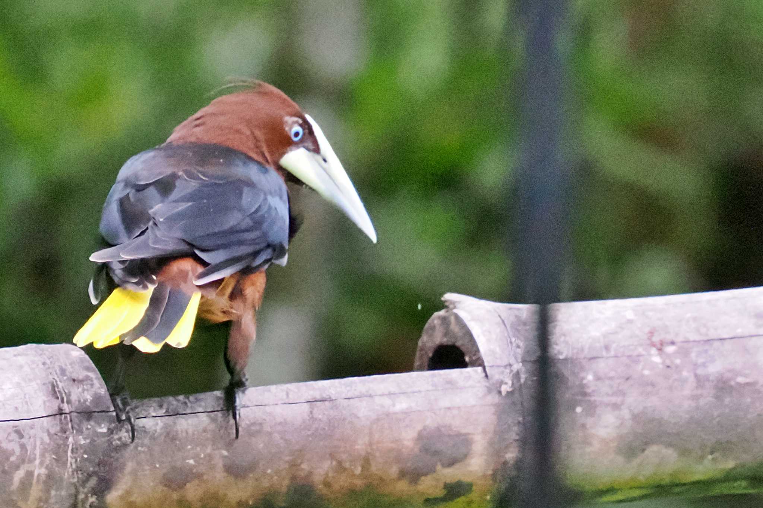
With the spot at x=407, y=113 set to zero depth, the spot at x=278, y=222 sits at -238 mm.
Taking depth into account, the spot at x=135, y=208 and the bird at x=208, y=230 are 36 mm apart.
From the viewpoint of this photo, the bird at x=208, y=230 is 730 mm away.
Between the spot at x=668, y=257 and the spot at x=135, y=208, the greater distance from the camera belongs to the spot at x=668, y=257.
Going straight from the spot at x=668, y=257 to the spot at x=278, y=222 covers 404 mm.
